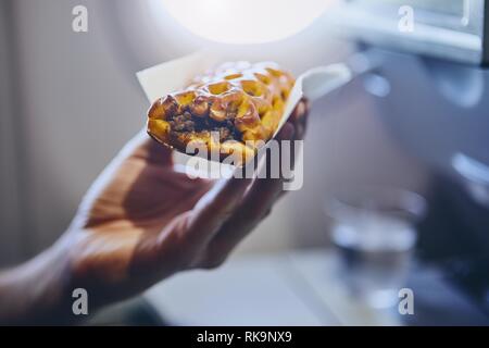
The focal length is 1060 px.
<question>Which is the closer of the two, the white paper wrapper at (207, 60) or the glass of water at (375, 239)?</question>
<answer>The white paper wrapper</answer>
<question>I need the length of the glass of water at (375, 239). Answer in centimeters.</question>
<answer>10cm</answer>
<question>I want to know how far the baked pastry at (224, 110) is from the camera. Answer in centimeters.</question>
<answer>70cm</answer>
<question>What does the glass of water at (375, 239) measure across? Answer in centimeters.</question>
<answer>7cm</answer>
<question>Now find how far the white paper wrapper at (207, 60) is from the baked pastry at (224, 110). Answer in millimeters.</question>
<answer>53mm</answer>
